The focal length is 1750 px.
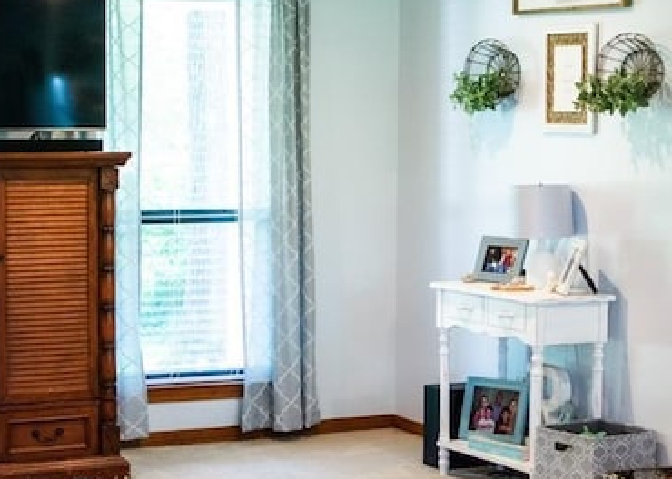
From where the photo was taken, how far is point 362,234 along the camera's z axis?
8476 mm

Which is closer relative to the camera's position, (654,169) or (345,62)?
(654,169)

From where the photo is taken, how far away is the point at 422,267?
27.4ft

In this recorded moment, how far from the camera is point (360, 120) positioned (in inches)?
331

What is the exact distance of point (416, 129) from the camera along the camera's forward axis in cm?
835

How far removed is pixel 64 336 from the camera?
721cm

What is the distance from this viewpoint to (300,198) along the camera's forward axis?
8159mm

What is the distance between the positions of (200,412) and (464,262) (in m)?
1.41

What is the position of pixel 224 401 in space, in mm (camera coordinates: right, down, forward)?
(-522, 760, 8206)

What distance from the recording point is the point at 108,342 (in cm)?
726

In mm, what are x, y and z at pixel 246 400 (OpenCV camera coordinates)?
(-419, 750, 8181)

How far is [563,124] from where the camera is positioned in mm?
7290

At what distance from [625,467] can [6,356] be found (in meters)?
2.51

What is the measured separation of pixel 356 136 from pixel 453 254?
2.55 ft

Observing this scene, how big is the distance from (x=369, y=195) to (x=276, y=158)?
592mm

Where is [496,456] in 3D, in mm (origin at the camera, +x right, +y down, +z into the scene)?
(649, 876, 7068)

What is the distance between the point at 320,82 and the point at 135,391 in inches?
66.9

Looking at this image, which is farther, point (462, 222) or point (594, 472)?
point (462, 222)

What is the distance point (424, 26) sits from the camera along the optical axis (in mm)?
8259

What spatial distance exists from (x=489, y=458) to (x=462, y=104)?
1628 millimetres

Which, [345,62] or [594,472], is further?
[345,62]
